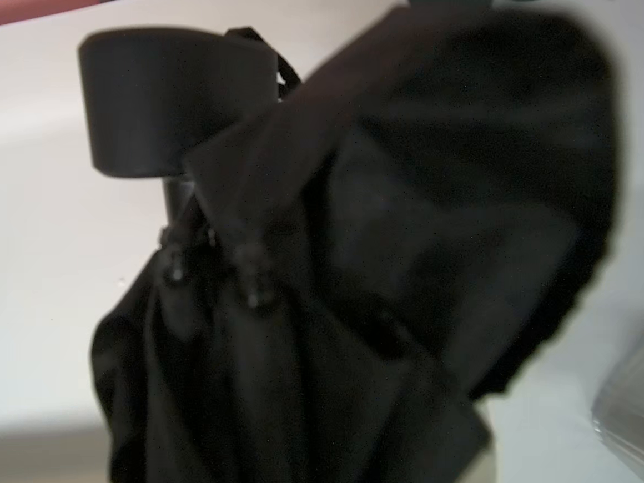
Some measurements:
- In the actual world, the point at column 43, row 397 is how far from the point at column 82, row 375? Answer in inches. Use a full sentence.
- distance from the point at column 43, row 397 to the point at column 82, row 375 is roughly 1.2 inches
- distance camera the point at column 14, row 61
Answer in inches. Use a full sentence.
- Looking through the camera, the point at column 14, row 61 is about 6.4 inches away.
- Using depth, how far is the point at column 14, row 61 from the point at column 68, row 274? Answer in inches. Use a full sentence.
- A straight line from the point at column 14, row 61 to the point at column 68, row 274 would be 4.9 inches long.
- What's the distance to the point at column 301, row 11 from the camera position? Answer in inches. Use a full sentence.
- The point at column 301, row 11 appears at a camera distance of 7.6 inches.
